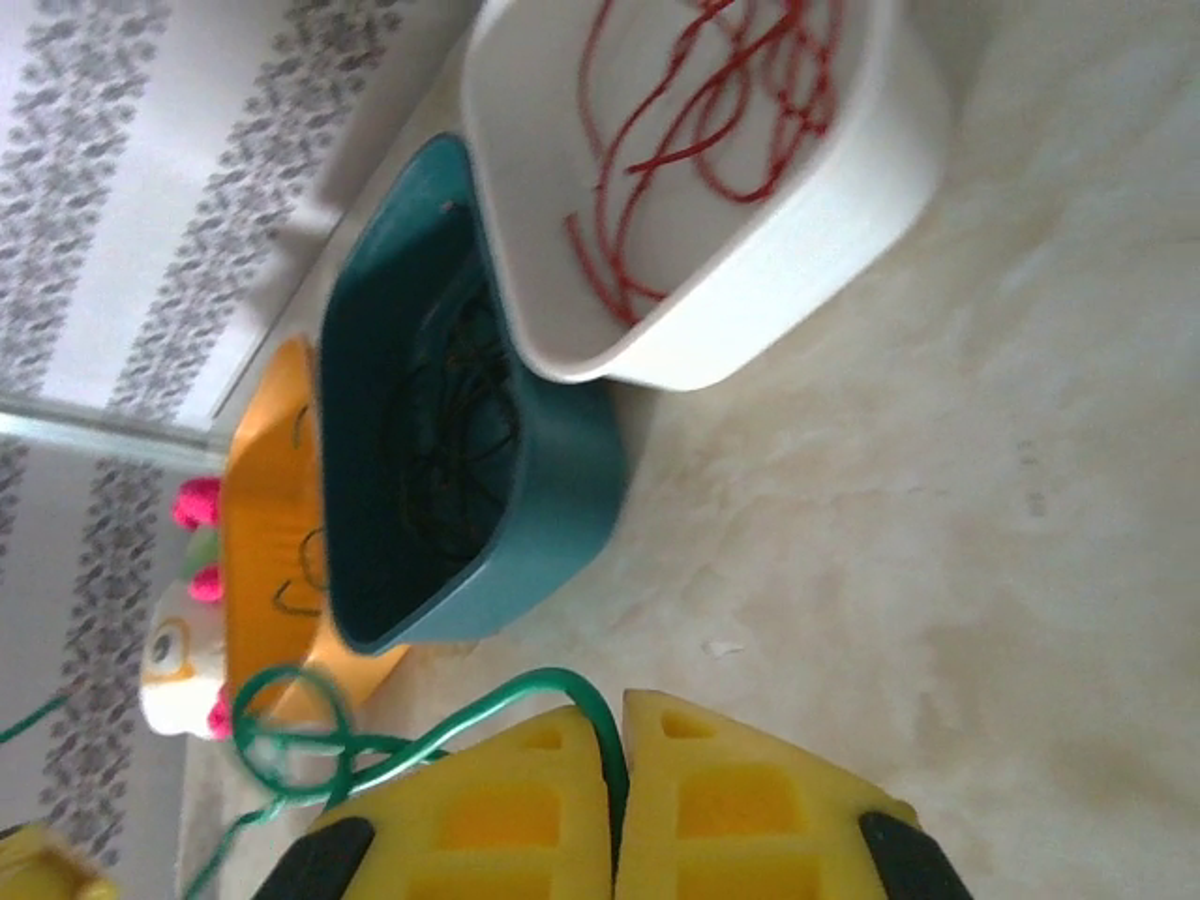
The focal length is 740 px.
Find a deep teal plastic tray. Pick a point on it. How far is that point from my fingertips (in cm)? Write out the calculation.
Where the fingertips would meet: at (605, 736), depth ≈ 9.3 cm
Deep teal plastic tray: at (415, 289), depth ≈ 43.6 cm
Ahead = object depth − fingertip depth = 43.6 − 9.3 = 34.3 cm
Right of the fingertips ≈ -11.0 cm
Down from the fingertips ≈ -13.5 cm
Straight-line distance = √(ahead² + right² + down²) = √(34.3² + (-11.0)² + (-13.5)²) = 38.5 cm
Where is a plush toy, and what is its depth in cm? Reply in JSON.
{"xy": [184, 702], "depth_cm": 52.9}
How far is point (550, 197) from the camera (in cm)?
34.1
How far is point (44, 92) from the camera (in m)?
0.541
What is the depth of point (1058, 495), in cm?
18.9
